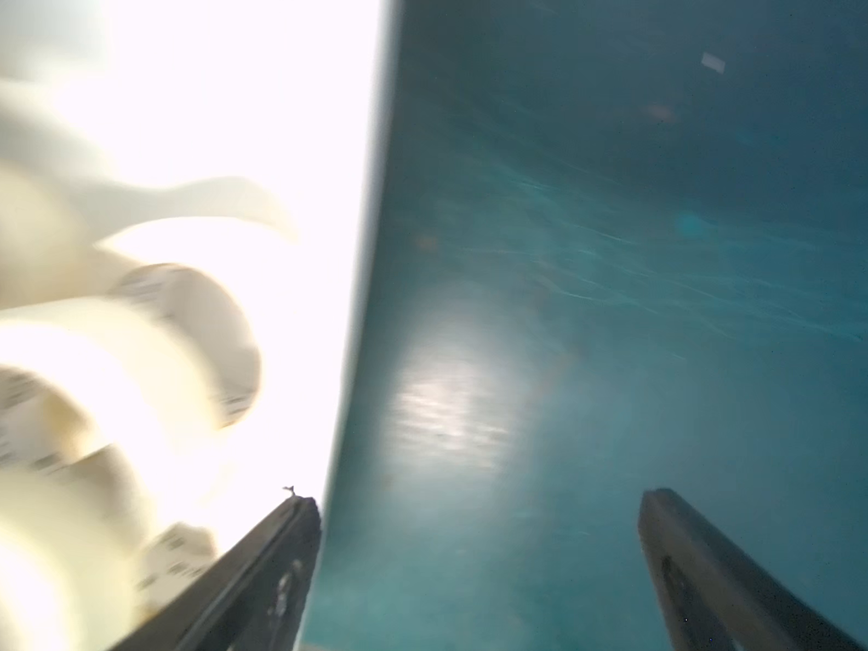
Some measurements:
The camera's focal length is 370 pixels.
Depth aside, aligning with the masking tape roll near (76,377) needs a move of 14.9 centimeters to the left and 0.8 centimeters up.
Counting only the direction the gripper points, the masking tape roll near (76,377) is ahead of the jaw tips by 5.1 centimeters.
